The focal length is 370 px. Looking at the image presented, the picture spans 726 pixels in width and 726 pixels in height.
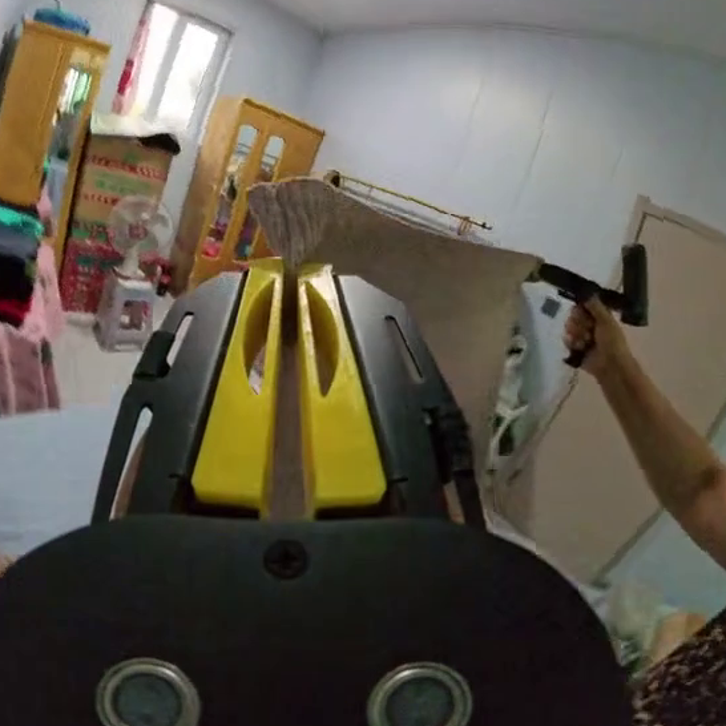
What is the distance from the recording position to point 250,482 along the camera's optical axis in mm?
67

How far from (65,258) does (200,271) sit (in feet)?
4.02

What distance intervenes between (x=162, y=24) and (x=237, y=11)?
0.79 meters

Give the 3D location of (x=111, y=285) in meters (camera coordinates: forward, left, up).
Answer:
(2.222, 1.779, 0.482)

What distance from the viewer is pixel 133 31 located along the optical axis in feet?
6.15

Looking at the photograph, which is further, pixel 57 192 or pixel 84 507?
pixel 57 192

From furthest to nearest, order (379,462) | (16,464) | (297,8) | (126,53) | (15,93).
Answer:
(297,8) → (126,53) → (15,93) → (16,464) → (379,462)

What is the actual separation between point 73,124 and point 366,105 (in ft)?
8.52

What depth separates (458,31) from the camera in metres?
2.35

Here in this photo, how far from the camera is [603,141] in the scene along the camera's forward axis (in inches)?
77.88

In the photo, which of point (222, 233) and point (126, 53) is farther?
point (222, 233)

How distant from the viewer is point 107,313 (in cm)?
222.4

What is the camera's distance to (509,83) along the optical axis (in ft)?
7.33

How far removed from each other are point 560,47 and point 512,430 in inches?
107.81

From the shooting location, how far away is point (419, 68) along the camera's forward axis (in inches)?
102.87

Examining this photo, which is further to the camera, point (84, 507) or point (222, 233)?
point (222, 233)

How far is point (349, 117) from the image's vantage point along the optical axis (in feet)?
10.13

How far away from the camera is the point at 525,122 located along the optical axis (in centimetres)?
224.5

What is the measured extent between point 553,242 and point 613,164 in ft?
2.22

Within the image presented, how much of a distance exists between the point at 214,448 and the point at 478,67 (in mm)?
3380

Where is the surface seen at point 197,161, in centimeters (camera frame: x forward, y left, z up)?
(292.6, 153.3, 186.5)

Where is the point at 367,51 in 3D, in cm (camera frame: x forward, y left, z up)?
(285.7, -19.5, 300.2)

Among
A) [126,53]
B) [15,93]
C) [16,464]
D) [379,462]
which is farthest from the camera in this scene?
[126,53]
